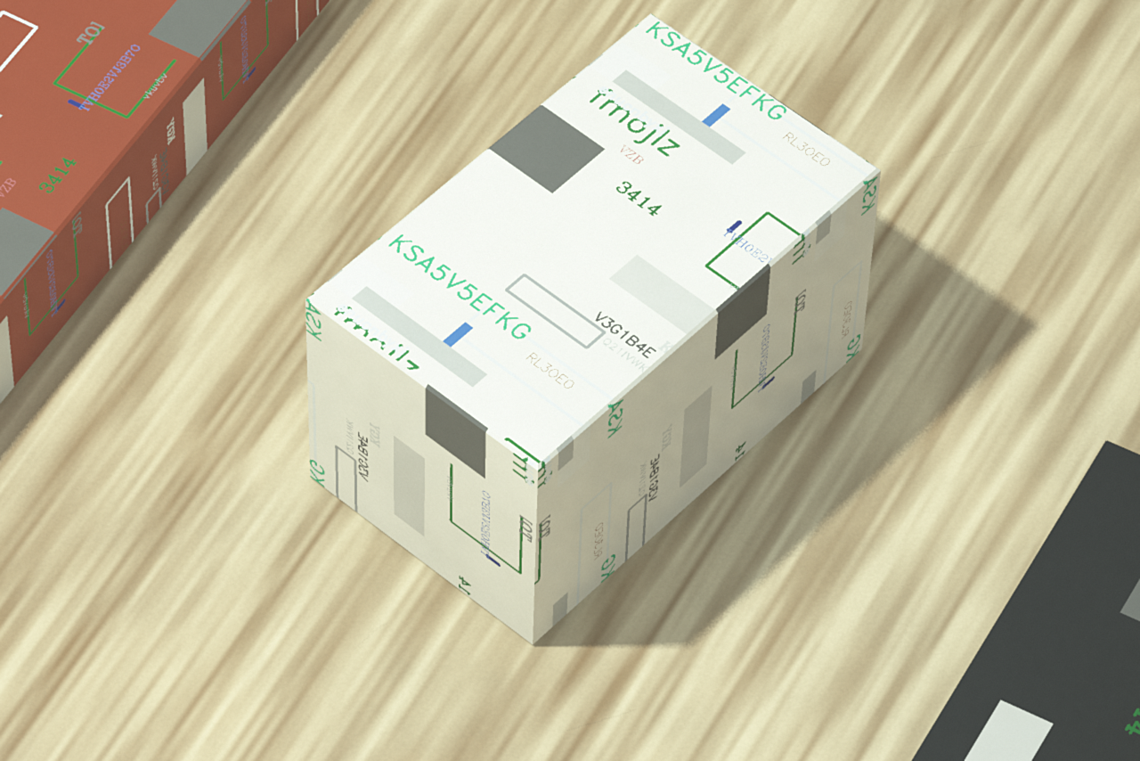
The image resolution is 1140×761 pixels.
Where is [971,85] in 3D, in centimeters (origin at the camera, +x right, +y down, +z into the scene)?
(9.9, -7.3, 131.6)

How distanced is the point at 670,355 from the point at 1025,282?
0.135m

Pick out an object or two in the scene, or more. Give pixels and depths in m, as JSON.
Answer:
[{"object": "box", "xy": [589, 324], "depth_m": 1.180}]

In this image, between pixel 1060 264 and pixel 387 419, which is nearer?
pixel 387 419

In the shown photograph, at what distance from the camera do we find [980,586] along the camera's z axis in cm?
122.2

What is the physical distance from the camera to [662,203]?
1.202 metres

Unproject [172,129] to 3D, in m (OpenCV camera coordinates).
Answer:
(-0.095, -0.060, 1.271)

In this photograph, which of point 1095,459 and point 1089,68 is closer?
point 1095,459

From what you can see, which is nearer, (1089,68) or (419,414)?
(419,414)

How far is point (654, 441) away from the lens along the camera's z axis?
3.927ft

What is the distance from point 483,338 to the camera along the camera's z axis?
3.863 feet

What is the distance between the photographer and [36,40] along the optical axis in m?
1.271

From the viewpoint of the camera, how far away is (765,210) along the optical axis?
1202 mm

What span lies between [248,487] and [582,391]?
0.342ft

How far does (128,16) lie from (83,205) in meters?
0.058

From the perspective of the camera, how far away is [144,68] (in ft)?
4.155

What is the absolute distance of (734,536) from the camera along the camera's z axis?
1.229m
